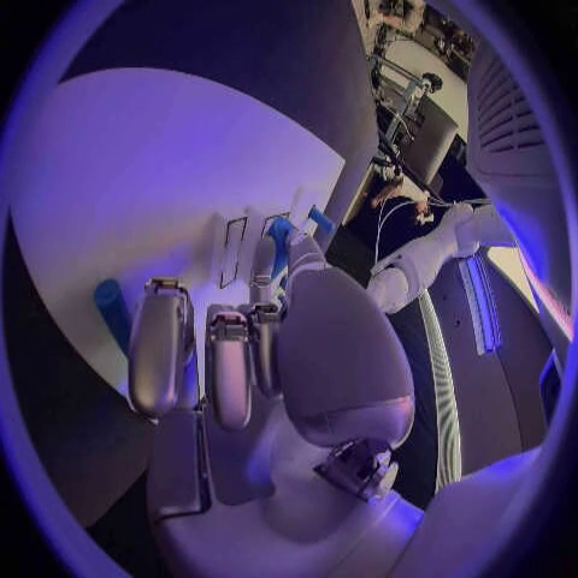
Which is further into the scene, pixel (206, 177) or pixel (208, 223)?
Pixel (208, 223)
Range to pixel (249, 240)?
Roughly 5.3 inches
Pixel (226, 140) or pixel (207, 300): which one is farther away from the camera?
Pixel (207, 300)
